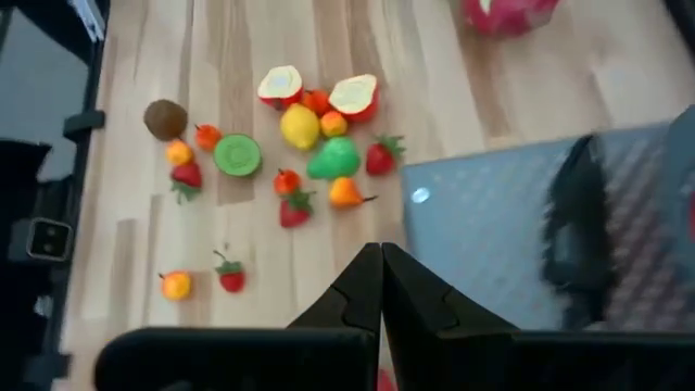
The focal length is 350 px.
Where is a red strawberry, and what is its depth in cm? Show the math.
Location: (384, 152)
Edges: (385, 136), (385, 174)
Size in the image = 174 - 136 = 38 px
Real size ~ 4.0 cm
Distance = focal length * real size / size in the image = 350 * 4.0 / 38 = 36.8 cm
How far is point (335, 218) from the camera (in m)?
0.384
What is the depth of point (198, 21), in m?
0.507
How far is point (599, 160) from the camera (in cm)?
21.6
